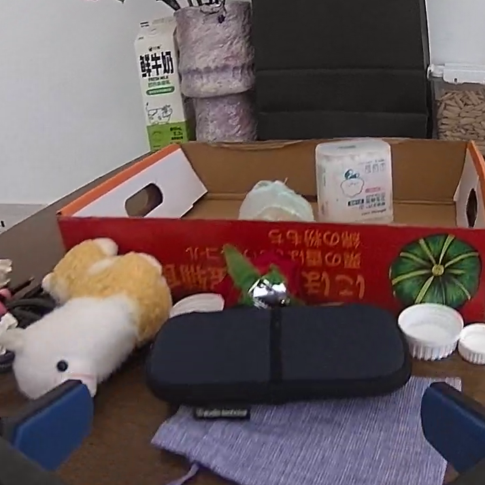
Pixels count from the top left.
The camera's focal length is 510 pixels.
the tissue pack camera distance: 16.5 in
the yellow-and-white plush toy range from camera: 11.3 in
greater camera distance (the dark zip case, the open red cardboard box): the open red cardboard box
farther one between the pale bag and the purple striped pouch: the pale bag
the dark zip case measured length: 5.5 in
